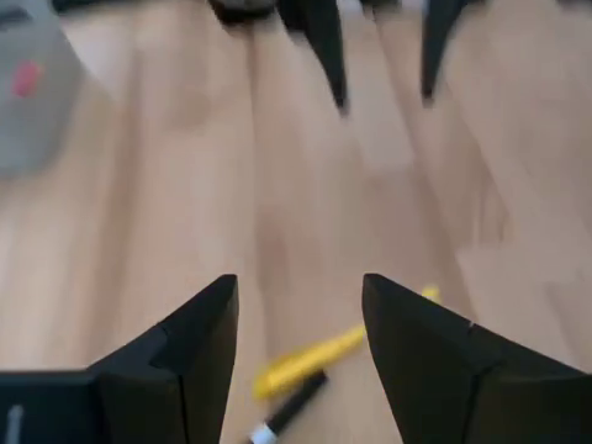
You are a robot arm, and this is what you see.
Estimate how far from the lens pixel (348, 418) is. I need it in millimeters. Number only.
243
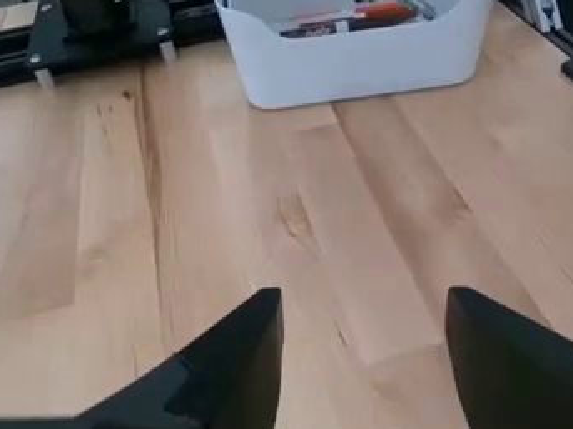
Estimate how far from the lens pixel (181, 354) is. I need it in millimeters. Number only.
77
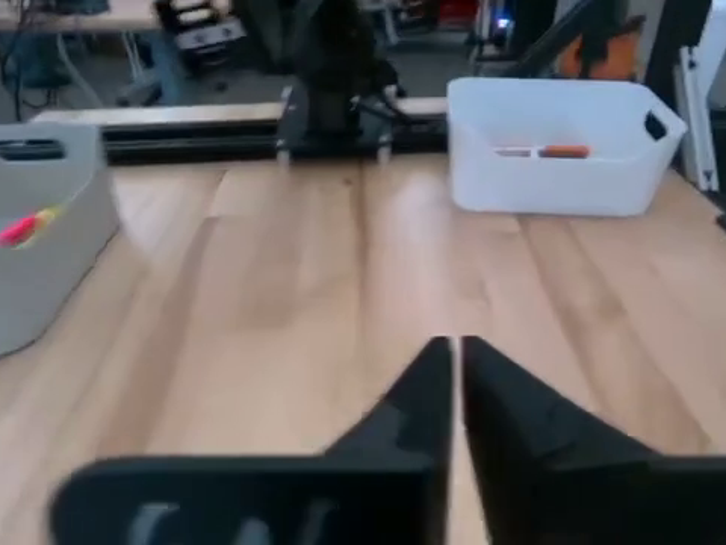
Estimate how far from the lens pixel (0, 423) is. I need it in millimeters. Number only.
288
